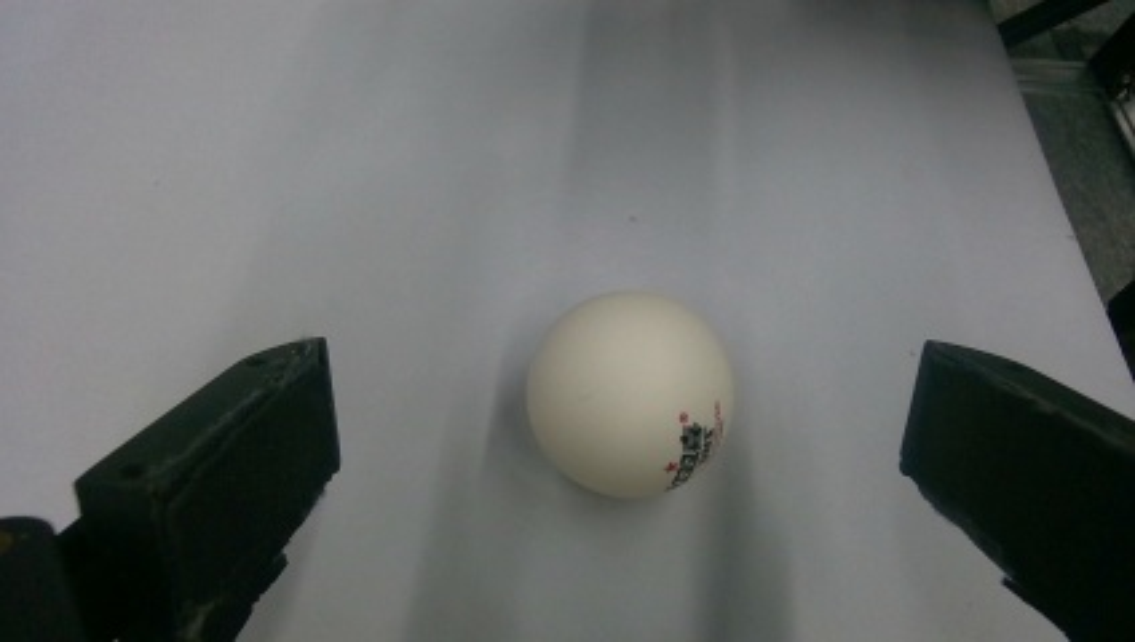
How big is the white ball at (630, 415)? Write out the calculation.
True size ~ 3.7 cm
Edge pixels: (630, 292), (630, 496)
Size in pixels = 496 - 292 = 204 px
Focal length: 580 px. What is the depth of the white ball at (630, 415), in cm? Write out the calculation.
Depth = focal length * true size / size in pixels = 580 * 3.7 / 204 = 10.5 cm
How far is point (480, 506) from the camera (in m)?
0.13
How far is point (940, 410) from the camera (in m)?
0.08
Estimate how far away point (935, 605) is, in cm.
11.9
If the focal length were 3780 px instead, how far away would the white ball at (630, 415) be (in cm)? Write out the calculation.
Depth = focal length * true size / size in pixels = 3780 * 3.7 / 204 = 68.6 cm
